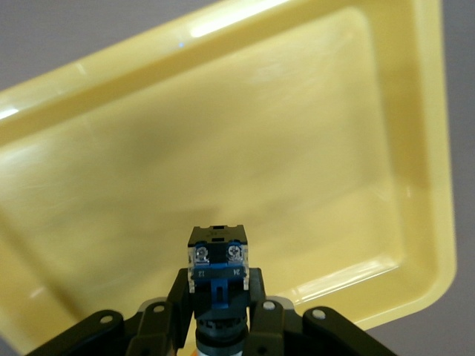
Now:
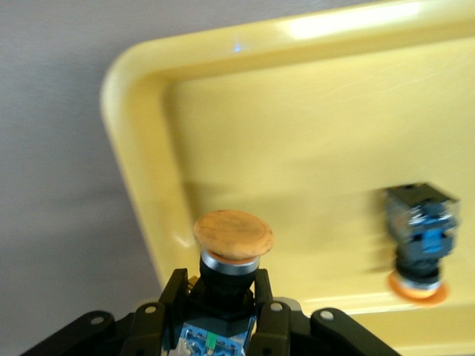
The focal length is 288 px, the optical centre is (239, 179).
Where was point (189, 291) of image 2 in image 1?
on the gripper
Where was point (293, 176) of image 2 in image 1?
[114, 216]
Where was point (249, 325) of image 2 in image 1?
moved
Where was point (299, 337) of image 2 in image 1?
on the gripper
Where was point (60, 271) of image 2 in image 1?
out of view
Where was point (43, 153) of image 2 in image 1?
out of view
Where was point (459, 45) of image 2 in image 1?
[203, 70]
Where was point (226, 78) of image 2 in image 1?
[7, 146]
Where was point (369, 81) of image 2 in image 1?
[140, 118]
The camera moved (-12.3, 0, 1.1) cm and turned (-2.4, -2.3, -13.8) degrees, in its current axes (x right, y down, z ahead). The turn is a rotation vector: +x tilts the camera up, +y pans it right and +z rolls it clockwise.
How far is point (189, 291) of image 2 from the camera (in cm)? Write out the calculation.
Same point in image 1: it moves with the camera, so can't triangulate
Depth ≈ 15.0 cm
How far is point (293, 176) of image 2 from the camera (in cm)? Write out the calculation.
Same point in image 1: (114, 216)
Lens distortion: small
With the camera's turn undone = (114, 216) rotated by (2.4, 2.3, 13.8) degrees = (124, 175)
Parallax in x = 124 − 293 = -169 px
Pixels from centre = 124 − 239 = -115 px
Depth = (focal length × move right − pixels from centre × move ahead) / parallax = (288 × (-12.3) − (-115) × 1.1) / (-169) = (-3542.4 − (-126.5)) / (-169) = -3415.9 / (-169) = 20.2 cm
